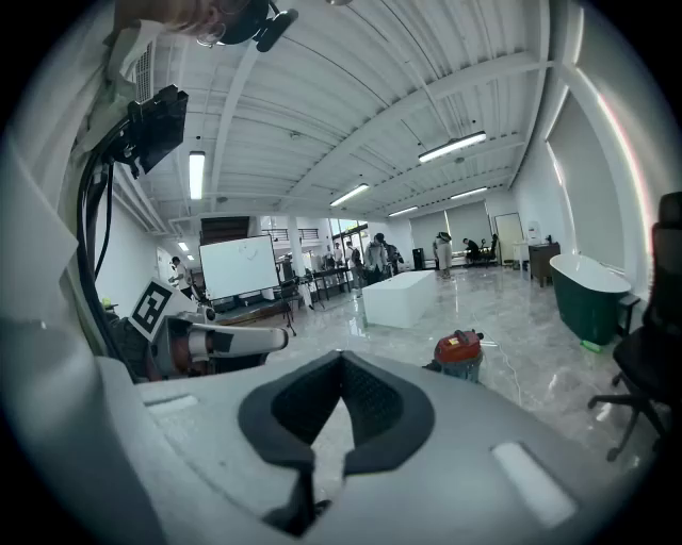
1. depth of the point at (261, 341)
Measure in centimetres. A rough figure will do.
16 cm
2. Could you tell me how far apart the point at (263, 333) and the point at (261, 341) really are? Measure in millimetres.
9 mm
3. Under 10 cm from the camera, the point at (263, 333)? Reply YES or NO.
NO
